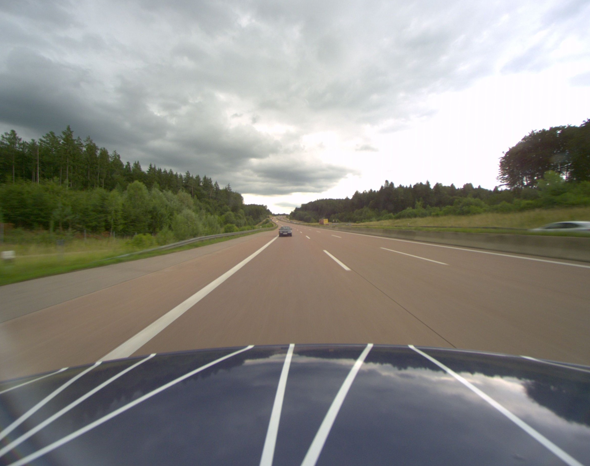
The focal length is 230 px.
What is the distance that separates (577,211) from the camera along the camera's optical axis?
97.8 ft

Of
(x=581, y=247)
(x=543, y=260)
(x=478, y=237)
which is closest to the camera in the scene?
(x=581, y=247)

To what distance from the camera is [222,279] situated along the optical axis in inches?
290

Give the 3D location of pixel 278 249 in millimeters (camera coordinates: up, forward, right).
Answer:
(-1116, 15678, -1104)

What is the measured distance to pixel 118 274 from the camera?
28.7 feet

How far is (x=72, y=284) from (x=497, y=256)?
16471 millimetres

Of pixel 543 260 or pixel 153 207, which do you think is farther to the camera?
pixel 153 207

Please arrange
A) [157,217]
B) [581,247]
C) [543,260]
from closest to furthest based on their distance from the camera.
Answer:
1. [581,247]
2. [543,260]
3. [157,217]

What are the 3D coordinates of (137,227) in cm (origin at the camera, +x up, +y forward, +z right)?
(106, 4256, -2924)

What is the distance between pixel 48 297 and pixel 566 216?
47.7 m

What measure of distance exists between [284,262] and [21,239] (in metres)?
29.4

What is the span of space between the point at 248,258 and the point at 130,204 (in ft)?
147

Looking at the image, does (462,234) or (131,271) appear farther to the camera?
(462,234)

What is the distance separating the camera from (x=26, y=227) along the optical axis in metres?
29.4

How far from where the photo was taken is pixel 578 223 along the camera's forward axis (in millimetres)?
26480

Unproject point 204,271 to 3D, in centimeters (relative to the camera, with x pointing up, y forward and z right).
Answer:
(-144, 878, -345)

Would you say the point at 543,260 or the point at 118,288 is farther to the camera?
the point at 543,260

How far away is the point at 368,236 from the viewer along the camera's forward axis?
27.3 meters

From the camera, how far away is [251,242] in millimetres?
23453

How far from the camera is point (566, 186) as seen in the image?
3562cm

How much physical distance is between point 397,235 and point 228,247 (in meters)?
15.9

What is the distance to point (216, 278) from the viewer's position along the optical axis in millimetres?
7476

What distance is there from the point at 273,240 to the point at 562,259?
1986 centimetres
